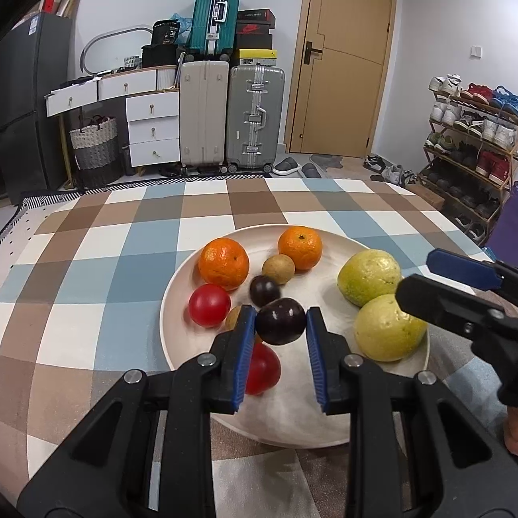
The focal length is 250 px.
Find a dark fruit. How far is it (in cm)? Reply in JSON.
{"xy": [279, 322], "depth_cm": 11.4}
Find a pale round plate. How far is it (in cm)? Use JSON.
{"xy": [286, 416], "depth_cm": 12.0}
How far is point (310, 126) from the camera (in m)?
2.524
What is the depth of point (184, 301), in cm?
16.5
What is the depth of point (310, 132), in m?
2.565
